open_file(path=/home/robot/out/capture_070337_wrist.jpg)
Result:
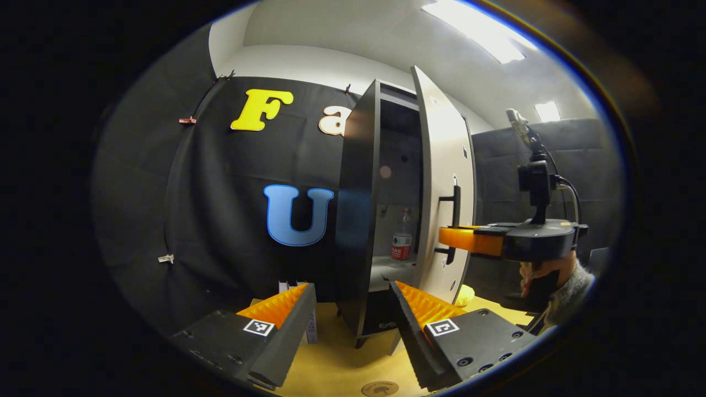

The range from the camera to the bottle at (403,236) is 22 in.
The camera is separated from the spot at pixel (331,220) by 32 in.
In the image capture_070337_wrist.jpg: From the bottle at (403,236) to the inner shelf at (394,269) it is 5 in.
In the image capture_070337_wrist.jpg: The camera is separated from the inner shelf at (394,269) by 21 in.
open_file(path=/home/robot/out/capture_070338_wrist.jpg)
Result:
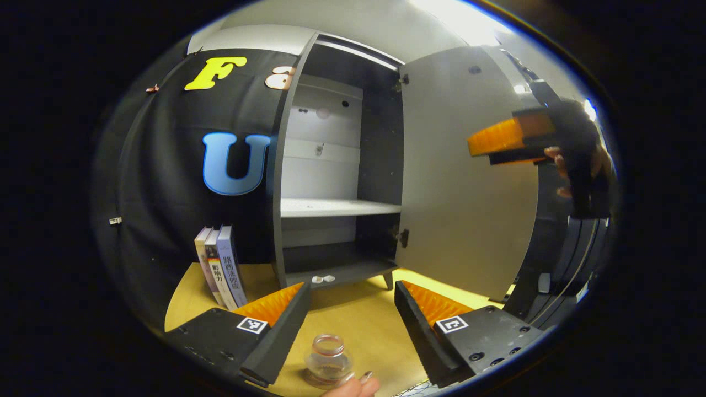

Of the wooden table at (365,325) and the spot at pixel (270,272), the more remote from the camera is the spot at pixel (270,272).
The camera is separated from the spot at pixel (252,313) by 3 in.
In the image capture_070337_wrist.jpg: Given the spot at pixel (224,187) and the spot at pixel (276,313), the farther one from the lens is the spot at pixel (224,187).
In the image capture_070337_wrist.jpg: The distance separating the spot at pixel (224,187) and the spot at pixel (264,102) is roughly 21 in.
